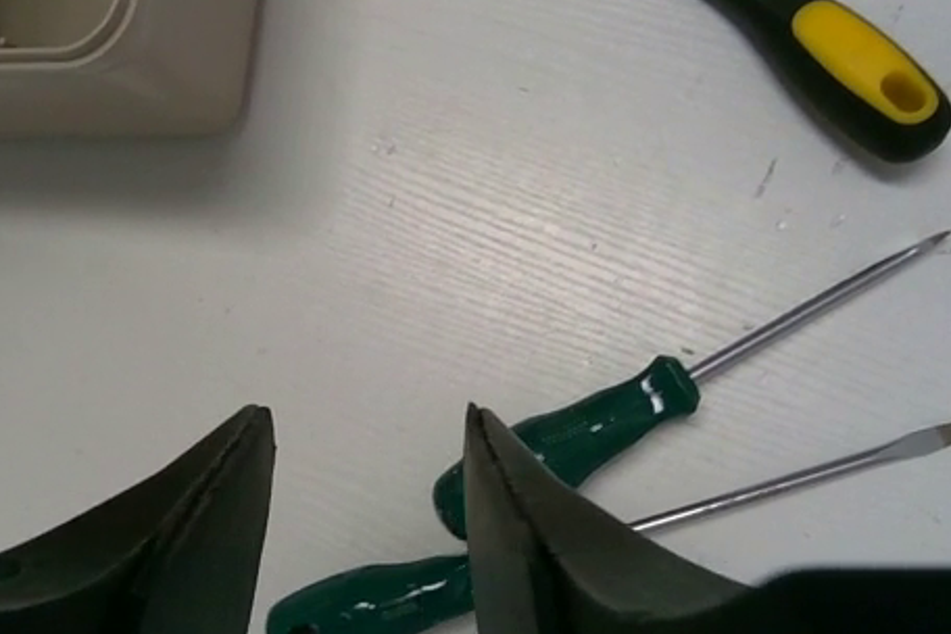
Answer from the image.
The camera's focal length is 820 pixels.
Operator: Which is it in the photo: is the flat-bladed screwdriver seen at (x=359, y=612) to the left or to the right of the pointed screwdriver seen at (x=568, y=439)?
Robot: left
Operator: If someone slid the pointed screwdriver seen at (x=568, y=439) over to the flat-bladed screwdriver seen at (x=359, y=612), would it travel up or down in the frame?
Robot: down
